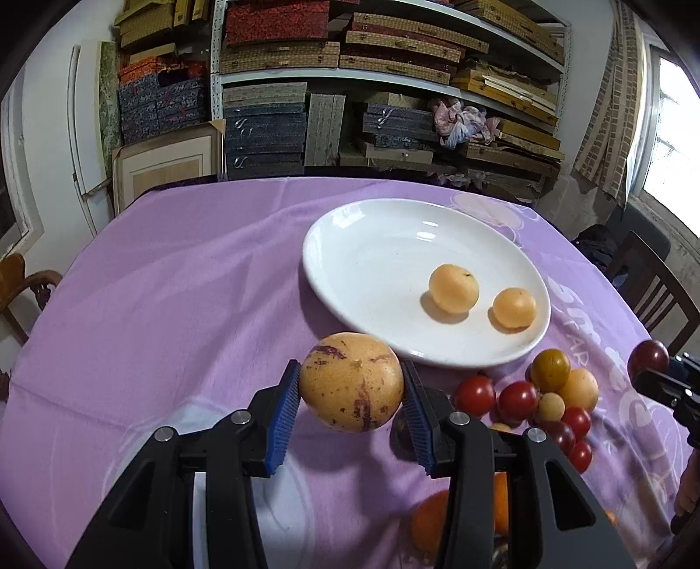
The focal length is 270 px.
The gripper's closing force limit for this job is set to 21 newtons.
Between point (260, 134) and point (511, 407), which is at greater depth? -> Point (260, 134).
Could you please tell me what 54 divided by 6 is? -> 54 divided by 6 is 9.
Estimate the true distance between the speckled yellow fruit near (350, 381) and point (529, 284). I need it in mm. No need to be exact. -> 256mm.
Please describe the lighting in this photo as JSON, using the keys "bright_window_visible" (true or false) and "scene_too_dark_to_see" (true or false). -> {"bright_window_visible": true, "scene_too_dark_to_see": false}
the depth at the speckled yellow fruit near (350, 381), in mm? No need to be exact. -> 98mm.
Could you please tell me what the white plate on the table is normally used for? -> Holding or serving food
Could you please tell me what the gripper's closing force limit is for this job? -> The closing force limit is 21 newtons.
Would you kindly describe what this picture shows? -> A black gripper holds a yellowish round fruit with dark purple streaks over a table with a purple cloth, where a white plate and various small fruits sit, with shelves of boxes in the background.
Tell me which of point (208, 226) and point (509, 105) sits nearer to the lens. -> Point (208, 226).
